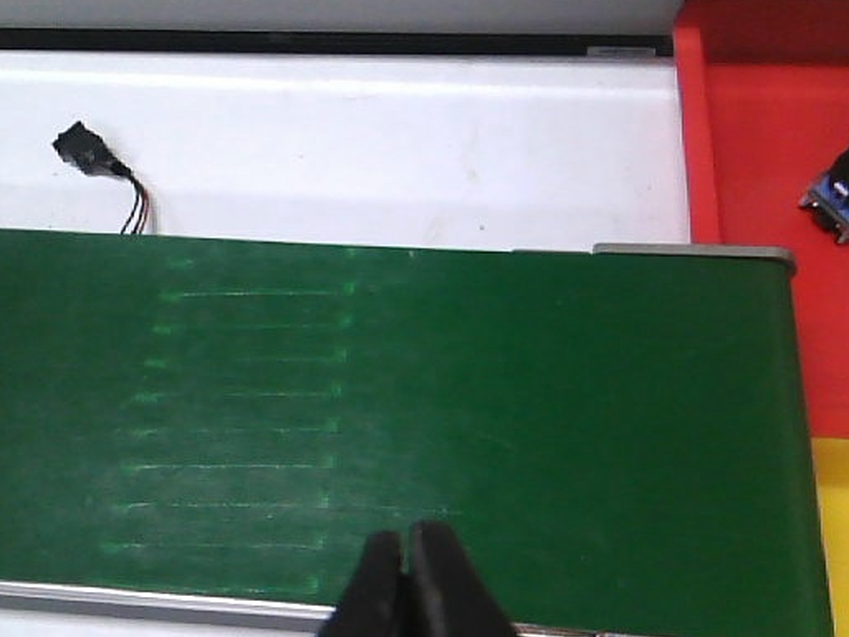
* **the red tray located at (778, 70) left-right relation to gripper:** right
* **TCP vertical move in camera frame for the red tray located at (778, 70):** up
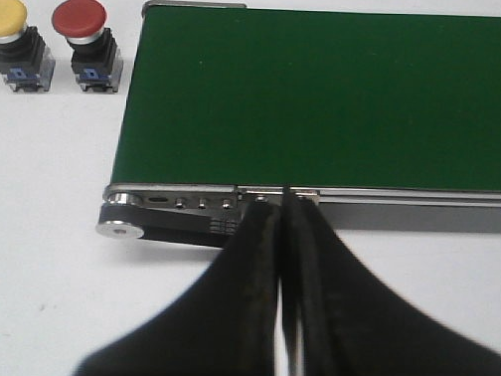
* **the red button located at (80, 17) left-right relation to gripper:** left
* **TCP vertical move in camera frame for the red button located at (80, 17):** up
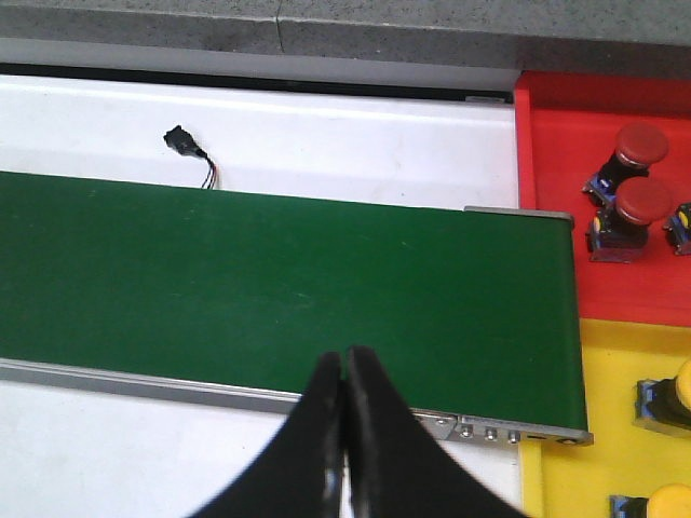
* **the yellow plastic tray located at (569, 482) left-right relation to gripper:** right
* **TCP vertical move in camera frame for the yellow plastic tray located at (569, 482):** down
